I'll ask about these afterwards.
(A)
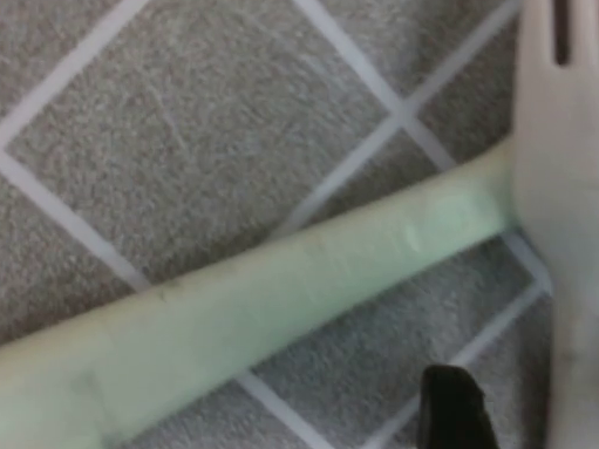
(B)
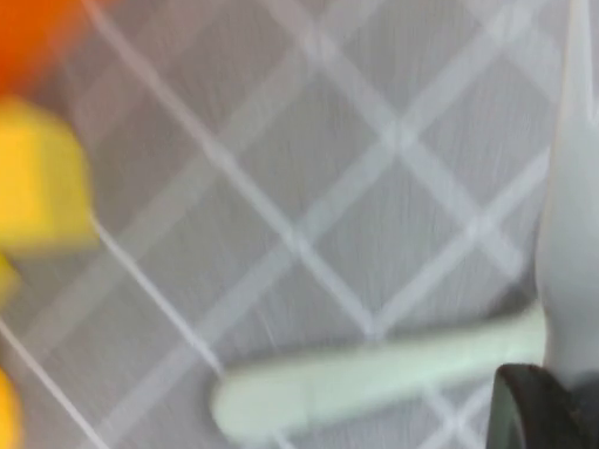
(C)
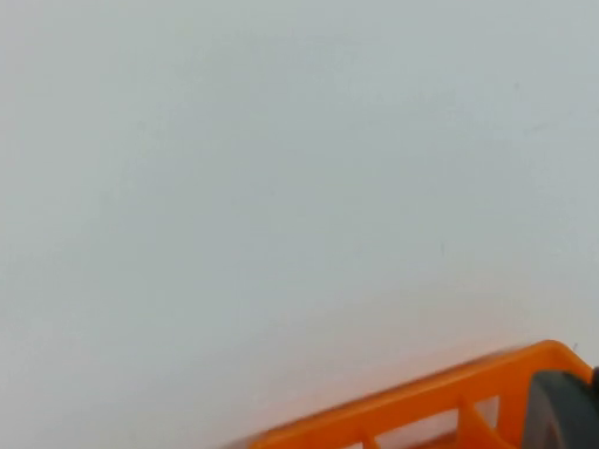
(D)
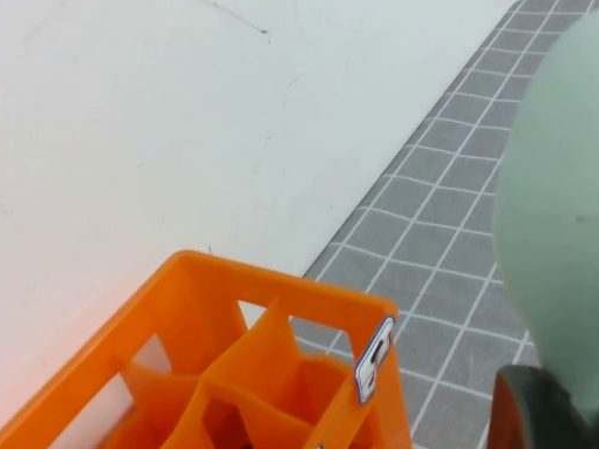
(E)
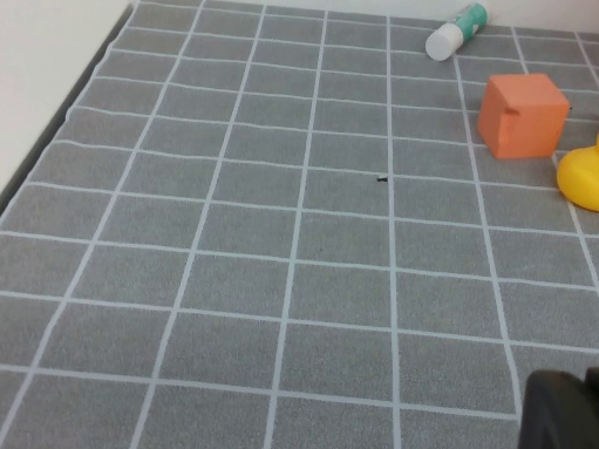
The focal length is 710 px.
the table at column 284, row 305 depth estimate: 324 millimetres
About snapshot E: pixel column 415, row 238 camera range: 365 millimetres
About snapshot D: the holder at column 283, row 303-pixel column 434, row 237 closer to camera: the holder at column 283, row 303
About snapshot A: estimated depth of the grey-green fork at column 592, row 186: 98 millimetres
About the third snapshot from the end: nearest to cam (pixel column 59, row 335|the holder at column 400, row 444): pixel column 59, row 335
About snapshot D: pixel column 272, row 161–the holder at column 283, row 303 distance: 153 millimetres
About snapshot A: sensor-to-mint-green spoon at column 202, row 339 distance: 97 millimetres
